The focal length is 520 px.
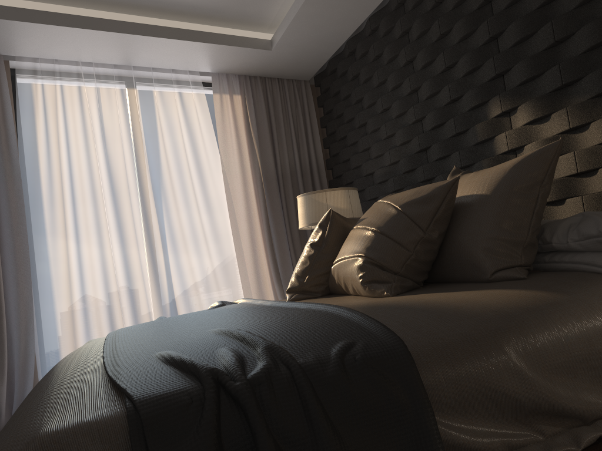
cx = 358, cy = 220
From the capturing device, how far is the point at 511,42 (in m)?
2.55

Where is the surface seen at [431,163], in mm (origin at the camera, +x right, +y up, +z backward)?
(468, 363, -3297)

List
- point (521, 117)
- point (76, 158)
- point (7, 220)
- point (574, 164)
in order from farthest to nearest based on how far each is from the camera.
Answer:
point (76, 158) → point (7, 220) → point (521, 117) → point (574, 164)

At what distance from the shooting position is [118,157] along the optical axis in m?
3.91

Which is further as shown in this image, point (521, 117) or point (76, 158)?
point (76, 158)

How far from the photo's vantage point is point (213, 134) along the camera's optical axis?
14.5 ft

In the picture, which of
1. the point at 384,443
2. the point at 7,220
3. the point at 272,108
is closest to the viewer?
the point at 384,443

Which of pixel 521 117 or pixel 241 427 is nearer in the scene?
pixel 241 427

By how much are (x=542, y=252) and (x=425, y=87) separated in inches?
63.8

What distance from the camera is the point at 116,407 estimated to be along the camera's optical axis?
0.94m

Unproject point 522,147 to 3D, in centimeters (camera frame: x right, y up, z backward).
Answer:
(83, 37, -259)

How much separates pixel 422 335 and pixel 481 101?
1.88 meters

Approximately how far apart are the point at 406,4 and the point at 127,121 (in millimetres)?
2320

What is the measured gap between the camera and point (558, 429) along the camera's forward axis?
4.08 feet

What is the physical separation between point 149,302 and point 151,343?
111 inches

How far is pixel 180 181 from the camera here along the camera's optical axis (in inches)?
166

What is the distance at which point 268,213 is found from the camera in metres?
4.54

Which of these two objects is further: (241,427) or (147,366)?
(147,366)

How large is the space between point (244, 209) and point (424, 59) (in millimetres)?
2070

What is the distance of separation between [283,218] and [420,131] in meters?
1.68

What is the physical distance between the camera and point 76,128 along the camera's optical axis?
3.82 m

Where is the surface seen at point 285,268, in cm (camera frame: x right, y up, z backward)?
(-63, -42, -450)

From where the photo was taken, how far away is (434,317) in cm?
134
